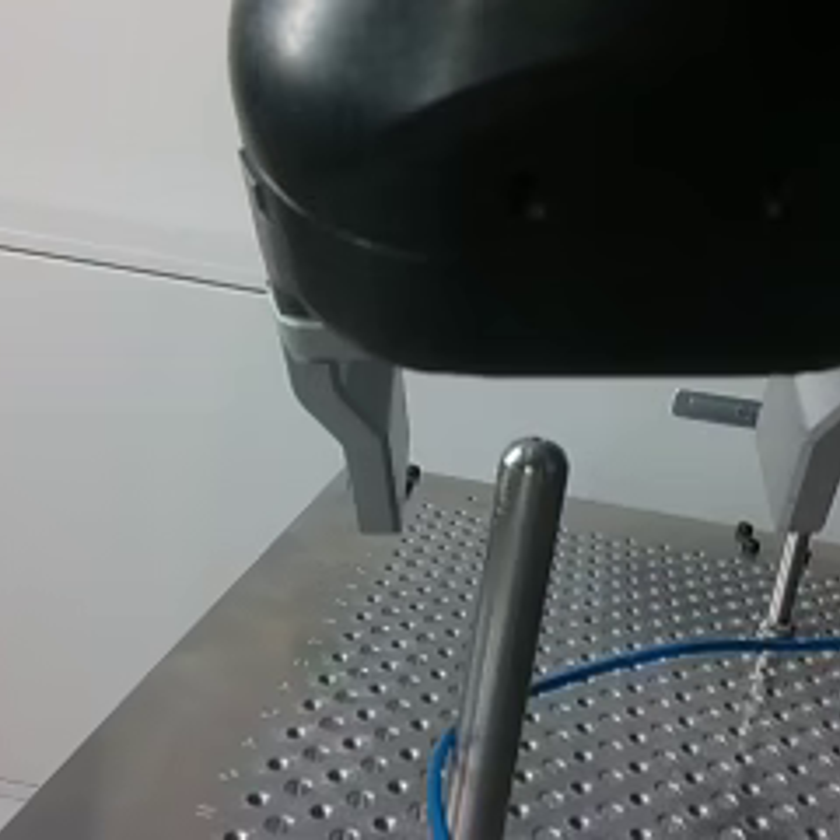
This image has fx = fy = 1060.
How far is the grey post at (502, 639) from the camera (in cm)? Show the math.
Real size ≈ 1.0 cm
Edge pixels: (474, 635), (533, 644)
Apparent size = √((533 − 474)² + (644 − 635)²) = 60 px
Distance from the camera = focal length × real size / apparent size = 1060 × 1.0 / 60 = 17.7 cm
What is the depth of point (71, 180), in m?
1.377
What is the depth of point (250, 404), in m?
1.172
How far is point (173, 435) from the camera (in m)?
1.192
